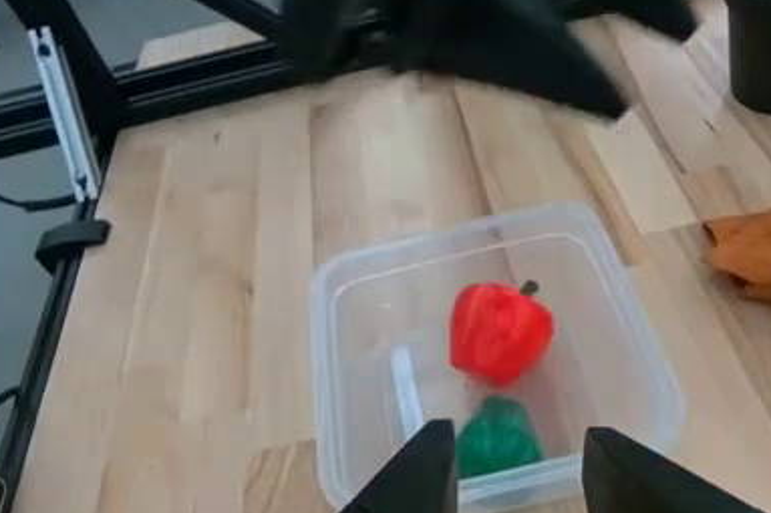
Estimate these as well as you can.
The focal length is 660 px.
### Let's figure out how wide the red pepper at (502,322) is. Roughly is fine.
~6 cm

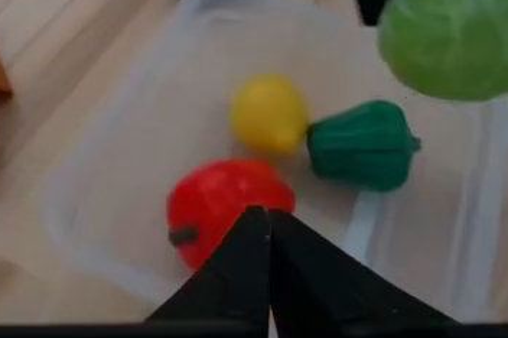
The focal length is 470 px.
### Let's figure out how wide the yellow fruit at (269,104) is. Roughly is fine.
~4 cm

